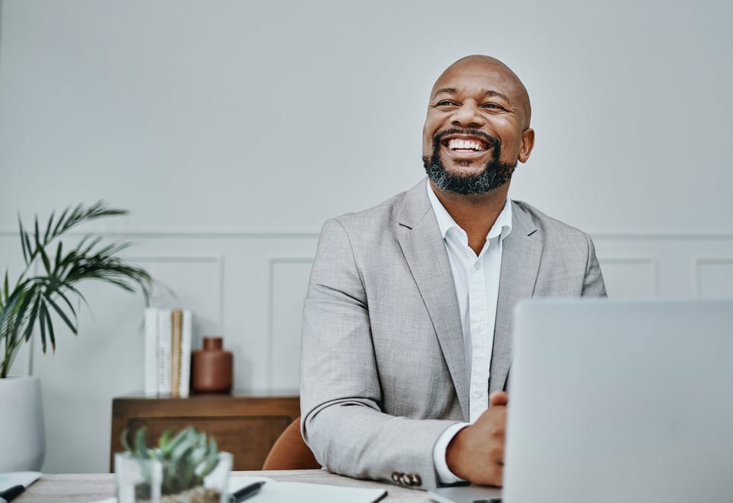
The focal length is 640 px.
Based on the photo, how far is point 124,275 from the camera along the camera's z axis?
2.51 metres

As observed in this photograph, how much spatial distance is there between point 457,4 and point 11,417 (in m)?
2.36

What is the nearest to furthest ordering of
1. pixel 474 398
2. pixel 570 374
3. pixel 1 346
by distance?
pixel 570 374
pixel 474 398
pixel 1 346

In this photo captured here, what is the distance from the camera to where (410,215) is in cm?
155

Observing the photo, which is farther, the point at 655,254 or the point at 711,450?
the point at 655,254

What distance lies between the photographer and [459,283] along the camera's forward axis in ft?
5.02

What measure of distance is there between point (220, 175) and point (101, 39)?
757 mm

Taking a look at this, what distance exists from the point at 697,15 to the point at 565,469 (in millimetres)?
2917

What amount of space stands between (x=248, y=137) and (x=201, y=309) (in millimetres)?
741

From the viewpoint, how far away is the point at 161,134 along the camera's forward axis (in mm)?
2645

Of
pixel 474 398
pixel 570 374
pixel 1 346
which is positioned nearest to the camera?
pixel 570 374

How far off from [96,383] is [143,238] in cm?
60

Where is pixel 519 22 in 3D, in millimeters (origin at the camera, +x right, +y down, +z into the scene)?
(678, -1014, 2816)

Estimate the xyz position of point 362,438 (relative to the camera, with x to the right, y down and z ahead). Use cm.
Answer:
(-1, 28, 97)

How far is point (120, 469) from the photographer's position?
587 millimetres

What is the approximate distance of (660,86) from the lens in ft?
9.27

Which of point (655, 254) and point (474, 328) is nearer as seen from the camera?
point (474, 328)

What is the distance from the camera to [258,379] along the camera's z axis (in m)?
2.60

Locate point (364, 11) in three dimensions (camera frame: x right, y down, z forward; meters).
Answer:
(-0.01, -1.05, 2.77)

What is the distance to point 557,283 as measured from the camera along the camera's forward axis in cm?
154

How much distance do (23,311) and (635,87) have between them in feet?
8.53

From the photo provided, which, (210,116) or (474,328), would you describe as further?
(210,116)

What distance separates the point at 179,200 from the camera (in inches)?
104
